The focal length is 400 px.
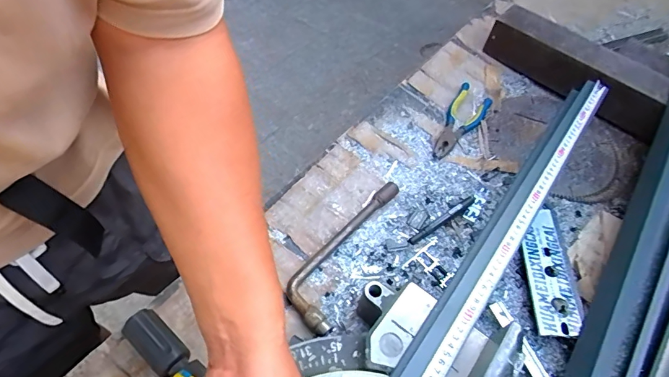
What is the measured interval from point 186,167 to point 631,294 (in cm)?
57.7

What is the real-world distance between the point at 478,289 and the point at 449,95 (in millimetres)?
454

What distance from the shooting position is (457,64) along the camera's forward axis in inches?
32.66

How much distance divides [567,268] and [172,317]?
0.547 metres

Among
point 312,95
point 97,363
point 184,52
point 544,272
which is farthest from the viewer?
point 312,95

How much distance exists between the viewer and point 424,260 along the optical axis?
0.581m

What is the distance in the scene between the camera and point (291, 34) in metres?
1.967

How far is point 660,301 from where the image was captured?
20.75 inches

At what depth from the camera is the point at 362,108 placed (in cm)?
178.6

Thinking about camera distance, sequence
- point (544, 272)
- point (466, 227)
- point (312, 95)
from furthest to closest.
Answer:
1. point (312, 95)
2. point (466, 227)
3. point (544, 272)

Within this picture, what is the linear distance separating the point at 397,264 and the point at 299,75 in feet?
4.638

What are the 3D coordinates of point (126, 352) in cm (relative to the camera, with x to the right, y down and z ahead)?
(-24.6, 19.4, 47.6)

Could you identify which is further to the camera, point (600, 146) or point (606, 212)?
point (600, 146)

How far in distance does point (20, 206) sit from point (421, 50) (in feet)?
5.985

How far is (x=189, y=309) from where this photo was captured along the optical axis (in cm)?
51.7

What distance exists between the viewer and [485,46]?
848 millimetres

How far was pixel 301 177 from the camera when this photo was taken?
644 millimetres

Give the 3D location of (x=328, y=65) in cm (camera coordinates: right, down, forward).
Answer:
(-2.7, -56.5, 184.5)

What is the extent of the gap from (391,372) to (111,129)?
0.413 meters

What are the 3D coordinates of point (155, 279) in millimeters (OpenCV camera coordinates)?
(-341, 172, 763)

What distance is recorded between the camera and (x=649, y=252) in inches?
22.38

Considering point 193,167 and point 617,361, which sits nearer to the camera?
point 193,167

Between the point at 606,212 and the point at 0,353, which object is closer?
the point at 0,353
